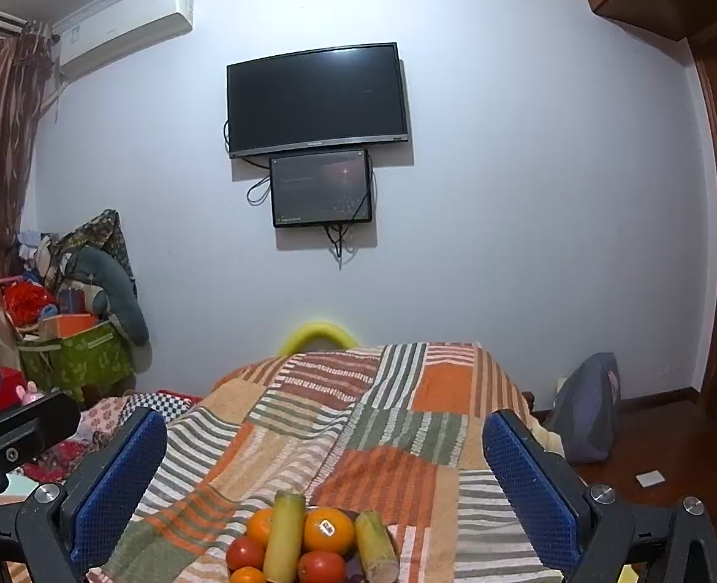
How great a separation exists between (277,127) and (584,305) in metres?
1.514

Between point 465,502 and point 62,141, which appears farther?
point 62,141

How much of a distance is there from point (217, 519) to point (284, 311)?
47.68 inches

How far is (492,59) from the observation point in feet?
4.403

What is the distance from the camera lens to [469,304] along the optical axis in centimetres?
153.5

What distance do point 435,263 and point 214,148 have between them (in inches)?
42.25

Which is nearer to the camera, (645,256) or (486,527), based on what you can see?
(486,527)

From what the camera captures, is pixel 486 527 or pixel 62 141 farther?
pixel 62 141

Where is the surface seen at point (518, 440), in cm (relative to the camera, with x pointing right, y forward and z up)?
(4.8, 10.0, -4.3)

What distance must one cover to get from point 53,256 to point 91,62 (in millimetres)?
1110

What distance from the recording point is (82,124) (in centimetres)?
151.4

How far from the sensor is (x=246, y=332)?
5.357 feet

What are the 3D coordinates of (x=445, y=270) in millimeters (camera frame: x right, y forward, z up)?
(357, 1521, 86)

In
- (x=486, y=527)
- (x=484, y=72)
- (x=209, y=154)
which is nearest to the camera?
(x=486, y=527)

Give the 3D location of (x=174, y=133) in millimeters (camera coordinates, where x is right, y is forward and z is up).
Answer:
(-830, 1499, 747)

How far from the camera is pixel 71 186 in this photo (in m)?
1.577

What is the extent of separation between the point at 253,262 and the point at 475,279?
3.068 feet

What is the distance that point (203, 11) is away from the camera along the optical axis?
4.513 feet

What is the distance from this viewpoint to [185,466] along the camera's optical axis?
1.717 ft

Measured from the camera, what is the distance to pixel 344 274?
5.108ft

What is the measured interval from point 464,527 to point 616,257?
1549mm

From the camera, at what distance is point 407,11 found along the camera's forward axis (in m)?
1.330

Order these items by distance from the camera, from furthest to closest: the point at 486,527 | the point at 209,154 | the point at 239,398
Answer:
the point at 209,154
the point at 239,398
the point at 486,527
